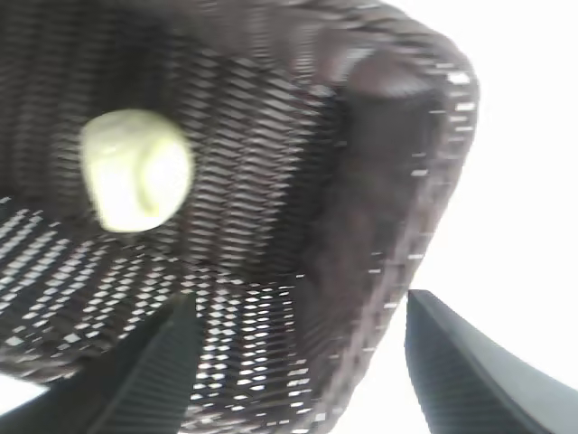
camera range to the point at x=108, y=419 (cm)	6.9
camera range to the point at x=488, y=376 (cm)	7.8
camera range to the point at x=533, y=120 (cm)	30.2
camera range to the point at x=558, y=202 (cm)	31.1
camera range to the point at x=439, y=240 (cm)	31.0
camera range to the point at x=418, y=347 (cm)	10.9
